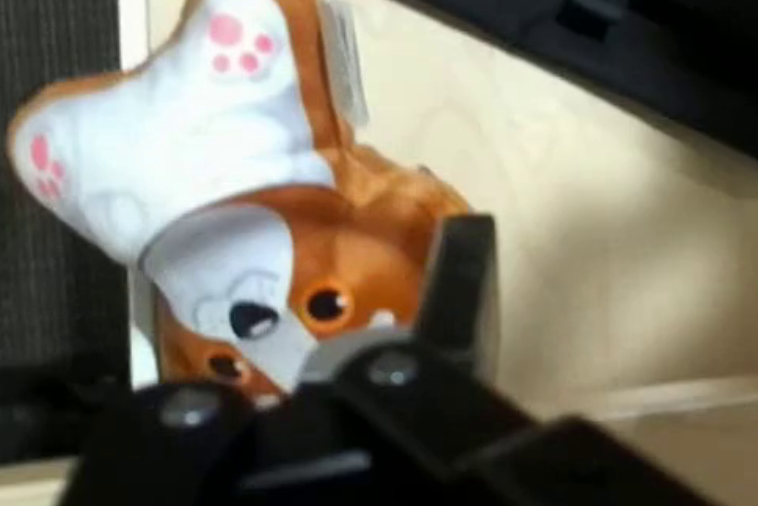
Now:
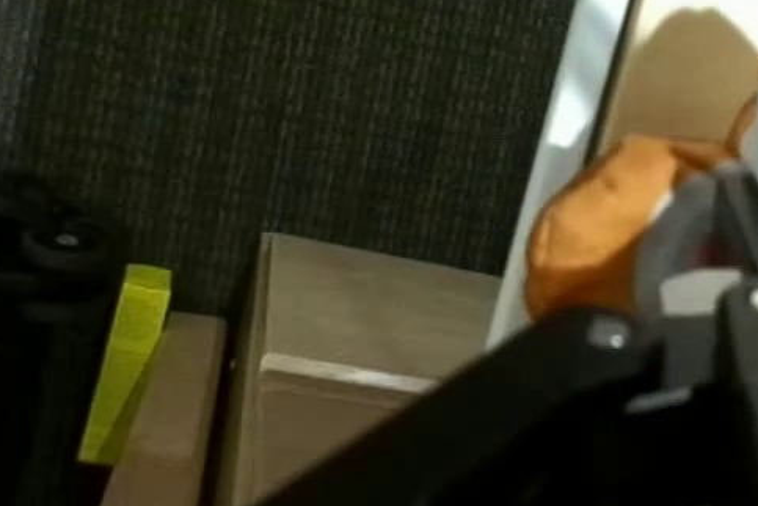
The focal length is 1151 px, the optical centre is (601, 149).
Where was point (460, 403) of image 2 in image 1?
on the gripper
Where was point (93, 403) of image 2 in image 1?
out of view
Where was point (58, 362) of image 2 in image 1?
hidden
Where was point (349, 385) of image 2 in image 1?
hidden
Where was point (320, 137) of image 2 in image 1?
hidden
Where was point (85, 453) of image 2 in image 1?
out of view
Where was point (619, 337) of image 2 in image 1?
on the gripper
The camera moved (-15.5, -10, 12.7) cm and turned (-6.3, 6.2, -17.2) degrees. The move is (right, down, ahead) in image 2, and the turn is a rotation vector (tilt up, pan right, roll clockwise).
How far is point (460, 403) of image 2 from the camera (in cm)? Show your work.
In image 1: it moves with the camera, so can't triangulate
Depth by eye ≈ 10.8 cm
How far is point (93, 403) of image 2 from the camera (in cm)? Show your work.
In image 1: out of view, so can't triangulate
Depth by eye ≈ 76.9 cm
